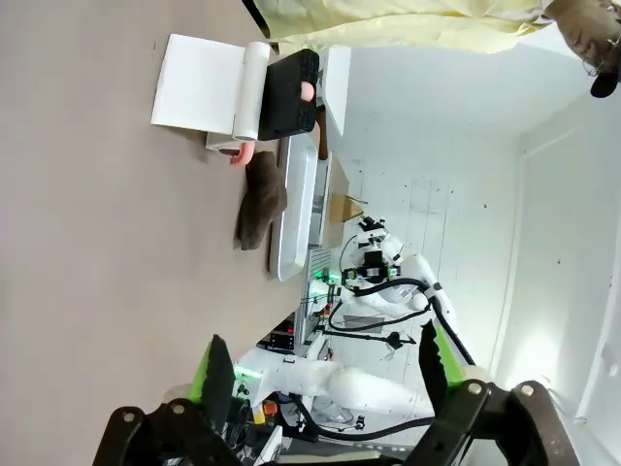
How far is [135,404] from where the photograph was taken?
1.054 feet

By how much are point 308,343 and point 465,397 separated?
230.3 centimetres

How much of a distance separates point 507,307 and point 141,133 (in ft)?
12.585

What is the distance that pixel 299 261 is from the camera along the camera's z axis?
101.9cm

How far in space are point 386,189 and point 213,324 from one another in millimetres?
3306

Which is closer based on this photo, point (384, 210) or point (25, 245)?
point (25, 245)

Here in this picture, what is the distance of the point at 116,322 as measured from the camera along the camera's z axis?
0.958ft

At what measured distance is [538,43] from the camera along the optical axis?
1.713 m

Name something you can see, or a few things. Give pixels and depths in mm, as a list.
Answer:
- table (96, 244): 258 mm
- cloth (259, 200): 578 mm

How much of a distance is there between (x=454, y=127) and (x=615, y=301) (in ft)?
8.304

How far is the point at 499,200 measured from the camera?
3.399 meters

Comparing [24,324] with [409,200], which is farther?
[409,200]

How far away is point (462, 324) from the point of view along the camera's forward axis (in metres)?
3.462

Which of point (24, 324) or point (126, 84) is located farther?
point (126, 84)

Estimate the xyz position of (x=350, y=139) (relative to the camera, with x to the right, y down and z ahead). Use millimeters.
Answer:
(367, -1211, 3659)

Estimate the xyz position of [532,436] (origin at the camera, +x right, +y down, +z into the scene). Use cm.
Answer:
(5.7, 4.9, 7.1)

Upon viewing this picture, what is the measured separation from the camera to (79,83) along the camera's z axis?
202mm

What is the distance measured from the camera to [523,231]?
10.497ft
